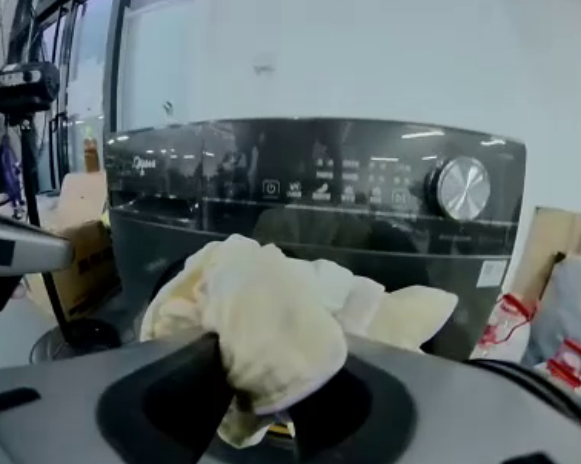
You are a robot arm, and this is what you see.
From the viewpoint of this photo, the spot at pixel (83,97) is 54.3 in away.
As for the spot at pixel (434,268) and the spot at pixel (108,51), the farther away is the spot at pixel (108,51).
Along the camera's viewing axis, the spot at pixel (131,245) is 12.7 in out.
Between the spot at pixel (340,11) and the spot at pixel (219,59), the one more in the foreground is the spot at pixel (340,11).
The range from the camera to the spot at pixel (245,172) is 9.7 in.
The spot at pixel (108,51) and the spot at pixel (219,59) sit about 49.0 in from each other.
